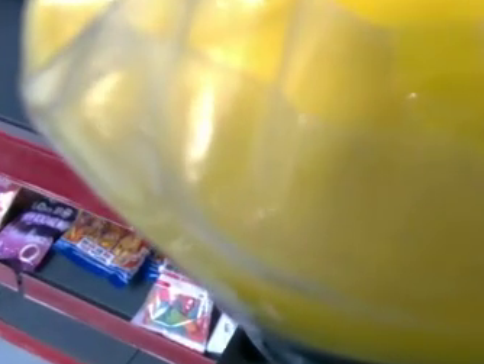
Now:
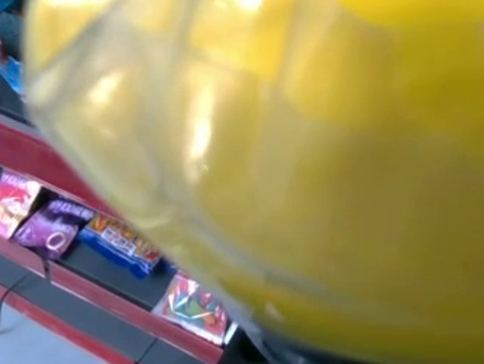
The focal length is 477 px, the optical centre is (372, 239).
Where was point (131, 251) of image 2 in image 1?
[108, 261]
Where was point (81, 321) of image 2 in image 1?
[56, 337]
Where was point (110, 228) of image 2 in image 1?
[87, 238]
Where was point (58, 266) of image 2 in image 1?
[32, 278]
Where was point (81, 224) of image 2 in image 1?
[56, 235]
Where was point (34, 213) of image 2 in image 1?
[5, 226]
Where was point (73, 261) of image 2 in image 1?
[47, 273]
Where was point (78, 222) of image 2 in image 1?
[53, 233]
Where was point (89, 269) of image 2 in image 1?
[65, 280]
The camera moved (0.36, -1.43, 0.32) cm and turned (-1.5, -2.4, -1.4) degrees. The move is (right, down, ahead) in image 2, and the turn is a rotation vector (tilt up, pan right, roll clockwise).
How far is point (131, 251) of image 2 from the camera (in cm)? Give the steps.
Same point in image 1: (108, 261)
Lens distortion: small
Without the rotation = (108, 261) rotated by (1.5, 2.4, 1.4) degrees = (133, 242)
Shift in y = 242 − 251 = -9 px, too small to triangulate
Depth ≈ 76.4 cm
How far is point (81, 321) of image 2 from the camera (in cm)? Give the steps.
Same point in image 1: (56, 337)
Lens distortion: small
Without the rotation = (56, 337) rotated by (1.5, 2.4, 1.4) degrees = (83, 314)
Shift in y = 314 − 321 = -7 px, too small to triangulate
Depth ≈ 117.0 cm
